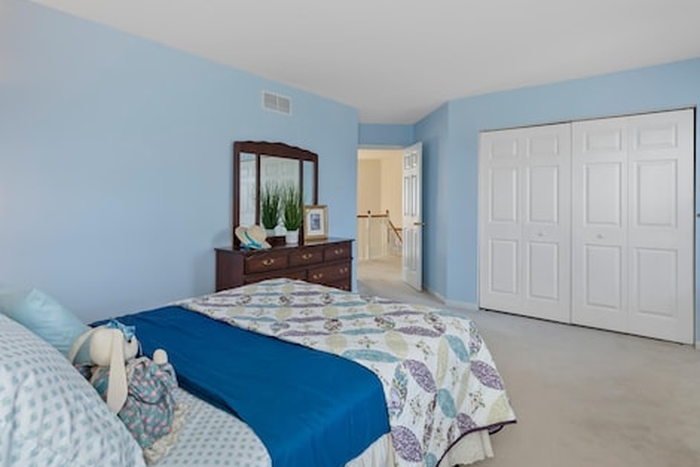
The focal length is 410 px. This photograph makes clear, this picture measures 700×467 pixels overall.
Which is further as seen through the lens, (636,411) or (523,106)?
(523,106)

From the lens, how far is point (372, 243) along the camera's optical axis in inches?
354

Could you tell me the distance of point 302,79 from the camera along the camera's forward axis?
4018 millimetres

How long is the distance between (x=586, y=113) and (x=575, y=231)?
1149mm

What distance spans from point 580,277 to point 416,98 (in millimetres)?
2566

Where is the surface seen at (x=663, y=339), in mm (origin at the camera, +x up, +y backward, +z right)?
(-926, -3774, 2776)

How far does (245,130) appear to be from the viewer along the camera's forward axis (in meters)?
3.83

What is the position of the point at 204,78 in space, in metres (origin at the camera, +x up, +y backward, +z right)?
(1.33, -3.42, -1.24)

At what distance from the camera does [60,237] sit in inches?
104

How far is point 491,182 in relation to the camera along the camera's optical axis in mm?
4624

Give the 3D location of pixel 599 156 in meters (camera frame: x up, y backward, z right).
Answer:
(0.75, -3.97, 2.40)

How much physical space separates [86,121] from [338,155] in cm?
275

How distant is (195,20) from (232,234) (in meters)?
1.81

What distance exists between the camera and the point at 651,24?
278 cm

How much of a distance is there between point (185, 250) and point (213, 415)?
2459mm

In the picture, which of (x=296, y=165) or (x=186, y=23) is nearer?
(x=186, y=23)

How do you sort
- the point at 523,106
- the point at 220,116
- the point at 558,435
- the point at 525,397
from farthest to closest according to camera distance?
the point at 523,106
the point at 220,116
the point at 525,397
the point at 558,435

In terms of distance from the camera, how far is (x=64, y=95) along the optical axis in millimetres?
2623

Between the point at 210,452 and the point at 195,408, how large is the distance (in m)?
0.23

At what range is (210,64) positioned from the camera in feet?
11.3

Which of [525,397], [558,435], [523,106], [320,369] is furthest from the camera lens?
[523,106]

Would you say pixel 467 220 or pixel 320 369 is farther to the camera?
pixel 467 220

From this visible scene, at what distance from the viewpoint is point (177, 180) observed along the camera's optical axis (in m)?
3.31
